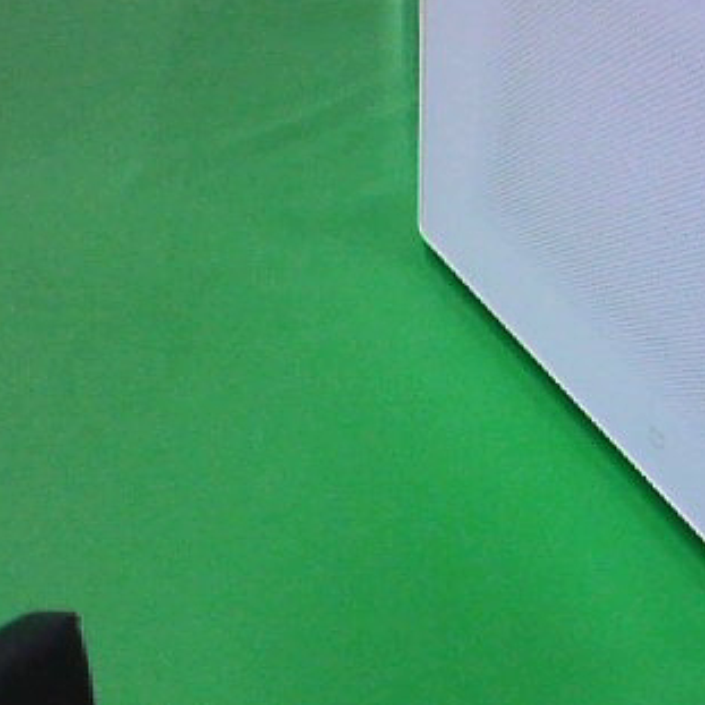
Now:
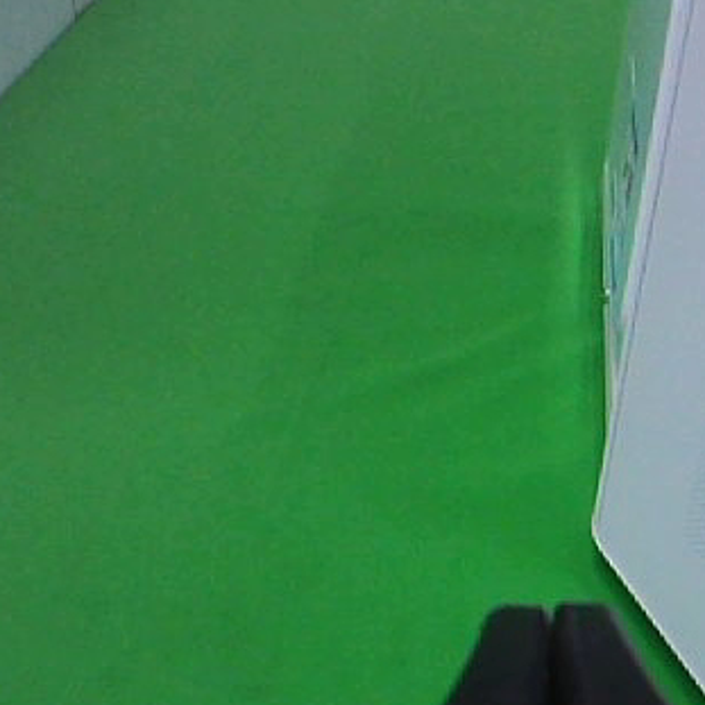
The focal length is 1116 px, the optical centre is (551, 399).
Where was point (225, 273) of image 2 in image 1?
[105, 61]
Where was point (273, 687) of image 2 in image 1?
[194, 348]
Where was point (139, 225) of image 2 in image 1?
[23, 26]
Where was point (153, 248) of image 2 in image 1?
[39, 44]
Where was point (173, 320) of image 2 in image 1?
[68, 101]
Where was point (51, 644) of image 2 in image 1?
[23, 333]
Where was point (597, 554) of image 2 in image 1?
[425, 246]
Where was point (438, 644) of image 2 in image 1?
[311, 313]
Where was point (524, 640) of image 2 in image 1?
on the gripper
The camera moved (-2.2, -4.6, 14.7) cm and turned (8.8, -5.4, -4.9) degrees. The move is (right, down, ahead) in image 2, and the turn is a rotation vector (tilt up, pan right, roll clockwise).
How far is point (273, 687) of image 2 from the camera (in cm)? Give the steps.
In image 1: (194, 348)
Lens distortion: small
Corrected for the turn = (194, 348) rotated by (-8.8, 5.4, 4.9) degrees = (304, 494)
Shift in y = 494 − 687 = -193 px
Pixels from centre = 494 − 399 = 95 px
Depth = (focal length × move down − pixels from centre × move ahead) / shift = (1116 × (-4.6) − 95 × 14.7) / (-193) = (-5133.6 − 1396.5) / (-193) = -6530.1 / (-193) = 33.8 cm
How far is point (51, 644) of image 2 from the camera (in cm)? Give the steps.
In image 1: (23, 333)
Lens distortion: small
Corrected for the turn = (23, 333) rotated by (-8.8, 5.4, 4.9) degrees = (147, 465)
Shift in y = 465 − 644 = -179 px
Pixels from centre = 465 − 399 = 66 px
Depth = (focal length × move down − pixels from centre × move ahead) / shift = (1116 × (-4.6) − 66 × 14.7) / (-179) = (-5133.6 − 970.2) / (-179) = -6103.8 / (-179) = 34.1 cm
